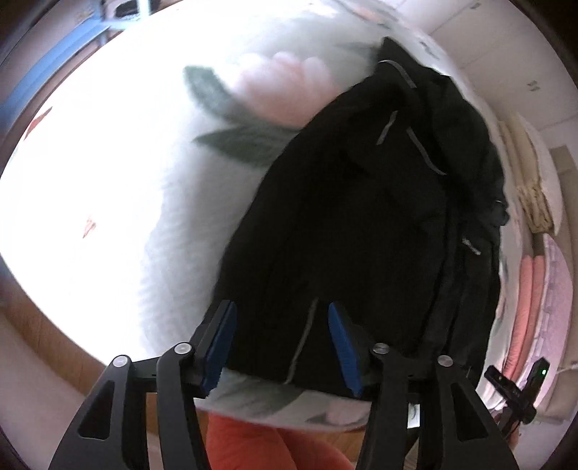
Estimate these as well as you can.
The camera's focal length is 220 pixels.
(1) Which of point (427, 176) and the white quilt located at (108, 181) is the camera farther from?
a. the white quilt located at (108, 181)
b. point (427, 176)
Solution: b
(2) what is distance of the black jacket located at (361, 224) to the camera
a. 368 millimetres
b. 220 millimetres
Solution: b
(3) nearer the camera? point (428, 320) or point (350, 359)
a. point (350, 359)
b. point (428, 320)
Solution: a
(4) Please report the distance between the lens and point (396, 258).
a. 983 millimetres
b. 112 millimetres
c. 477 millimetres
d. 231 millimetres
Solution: d
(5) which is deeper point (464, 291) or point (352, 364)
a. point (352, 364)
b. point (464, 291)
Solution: b
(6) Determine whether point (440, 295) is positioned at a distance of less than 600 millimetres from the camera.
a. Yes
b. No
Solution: a
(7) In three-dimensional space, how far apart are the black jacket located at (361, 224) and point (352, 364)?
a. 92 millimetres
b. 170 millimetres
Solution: b
